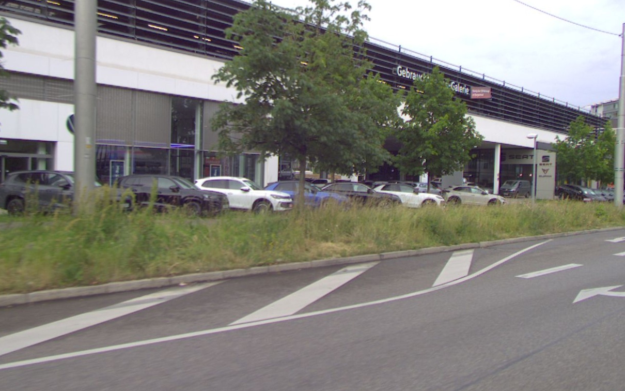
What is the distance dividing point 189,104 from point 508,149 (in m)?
49.8

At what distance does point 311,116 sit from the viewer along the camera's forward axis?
11926 millimetres

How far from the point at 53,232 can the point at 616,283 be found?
974cm

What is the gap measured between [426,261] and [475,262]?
1.15m

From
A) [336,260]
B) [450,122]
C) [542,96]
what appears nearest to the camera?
[336,260]

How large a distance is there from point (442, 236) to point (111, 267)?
9.88 metres

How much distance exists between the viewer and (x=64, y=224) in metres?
8.69

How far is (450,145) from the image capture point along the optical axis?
33758 millimetres

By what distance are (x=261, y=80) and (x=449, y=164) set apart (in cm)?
2507

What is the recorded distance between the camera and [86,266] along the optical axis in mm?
7552

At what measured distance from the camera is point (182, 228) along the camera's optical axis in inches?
440

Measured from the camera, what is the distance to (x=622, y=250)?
15.1 metres

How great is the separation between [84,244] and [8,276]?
6.72 feet

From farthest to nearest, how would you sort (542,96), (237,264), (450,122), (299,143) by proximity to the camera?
1. (542,96)
2. (450,122)
3. (299,143)
4. (237,264)

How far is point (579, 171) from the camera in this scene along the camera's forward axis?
55506mm

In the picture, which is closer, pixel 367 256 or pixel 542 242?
pixel 367 256

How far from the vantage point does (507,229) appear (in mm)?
18290

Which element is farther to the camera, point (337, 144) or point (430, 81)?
point (430, 81)

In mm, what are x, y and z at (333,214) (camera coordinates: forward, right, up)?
(14439, 570, -509)

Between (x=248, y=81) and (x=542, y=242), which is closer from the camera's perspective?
(x=248, y=81)

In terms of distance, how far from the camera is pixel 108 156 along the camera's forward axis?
30973 millimetres

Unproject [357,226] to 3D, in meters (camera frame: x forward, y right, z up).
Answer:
(13.26, 1.13, -0.76)

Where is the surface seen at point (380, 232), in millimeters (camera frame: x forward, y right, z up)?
(14078, 1801, -962)
